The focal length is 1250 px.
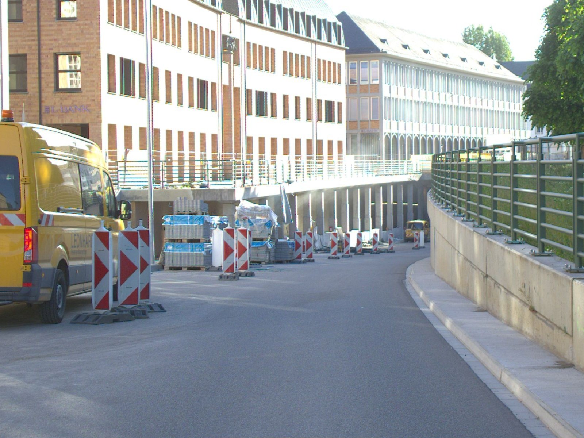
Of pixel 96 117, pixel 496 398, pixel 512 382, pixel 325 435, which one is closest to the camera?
pixel 325 435

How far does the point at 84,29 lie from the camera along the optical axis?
66.4 meters

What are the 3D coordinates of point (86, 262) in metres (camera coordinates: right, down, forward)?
(-2.72, 0.57, 16.50)

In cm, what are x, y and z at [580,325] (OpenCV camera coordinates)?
(245, 89, 1063)

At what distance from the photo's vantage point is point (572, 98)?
176ft

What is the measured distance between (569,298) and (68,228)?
6.80 metres

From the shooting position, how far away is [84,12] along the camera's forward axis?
67.0 metres

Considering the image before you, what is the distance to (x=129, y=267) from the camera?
54.9 ft

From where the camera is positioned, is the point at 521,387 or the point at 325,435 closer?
the point at 325,435

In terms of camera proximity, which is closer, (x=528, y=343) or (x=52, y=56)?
(x=528, y=343)

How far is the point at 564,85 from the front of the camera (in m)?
54.9

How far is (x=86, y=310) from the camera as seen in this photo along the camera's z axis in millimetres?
18077

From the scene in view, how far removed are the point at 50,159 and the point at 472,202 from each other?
9870 mm

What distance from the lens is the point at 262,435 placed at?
27.0 feet

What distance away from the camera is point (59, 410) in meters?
9.05

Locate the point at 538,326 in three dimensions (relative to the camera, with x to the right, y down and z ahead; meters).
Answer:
(2.55, 1.10, 12.95)

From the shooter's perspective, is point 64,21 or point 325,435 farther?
point 64,21

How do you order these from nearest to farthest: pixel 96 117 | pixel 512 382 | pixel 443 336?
pixel 512 382 < pixel 443 336 < pixel 96 117

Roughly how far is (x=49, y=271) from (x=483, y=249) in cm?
637

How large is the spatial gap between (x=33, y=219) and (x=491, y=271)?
6332mm

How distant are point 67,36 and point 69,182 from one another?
51896 mm

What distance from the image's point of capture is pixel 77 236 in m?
16.1

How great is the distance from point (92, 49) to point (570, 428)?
60585mm
